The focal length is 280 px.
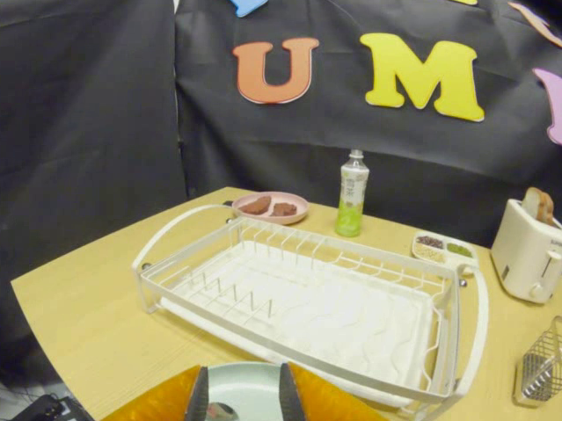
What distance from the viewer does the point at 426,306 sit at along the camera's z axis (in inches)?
15.24

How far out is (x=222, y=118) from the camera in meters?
0.99

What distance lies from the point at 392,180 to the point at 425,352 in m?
0.61

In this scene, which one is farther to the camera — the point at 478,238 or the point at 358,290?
the point at 478,238

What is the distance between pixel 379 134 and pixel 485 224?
1.421ft

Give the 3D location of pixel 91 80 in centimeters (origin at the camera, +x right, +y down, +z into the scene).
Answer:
(-57.3, -52.6, 66.3)

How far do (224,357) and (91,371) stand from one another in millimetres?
168

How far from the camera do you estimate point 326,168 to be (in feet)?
2.89

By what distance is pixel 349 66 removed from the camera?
74.6 cm

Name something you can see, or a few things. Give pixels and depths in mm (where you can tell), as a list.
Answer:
- pale green plate (244, 391): 212 mm
- small snack tray (442, 248): 589 mm
- wire basket (548, 362)
- wooden table (91, 321): 304 mm
- white toaster (530, 250)
- green bottle (352, 194): 615 mm

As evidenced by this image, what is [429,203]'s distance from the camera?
2.471 ft

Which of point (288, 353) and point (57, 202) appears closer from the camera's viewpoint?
point (288, 353)

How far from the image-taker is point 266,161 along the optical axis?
967mm

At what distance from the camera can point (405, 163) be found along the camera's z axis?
2.502ft

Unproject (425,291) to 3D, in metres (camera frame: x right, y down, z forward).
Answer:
(0.266, 0.153, 0.446)

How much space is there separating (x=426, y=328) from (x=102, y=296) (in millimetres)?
500

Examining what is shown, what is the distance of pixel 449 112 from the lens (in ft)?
2.15

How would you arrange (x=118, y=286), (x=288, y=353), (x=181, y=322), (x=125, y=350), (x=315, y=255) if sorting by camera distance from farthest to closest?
(x=315, y=255), (x=118, y=286), (x=181, y=322), (x=125, y=350), (x=288, y=353)
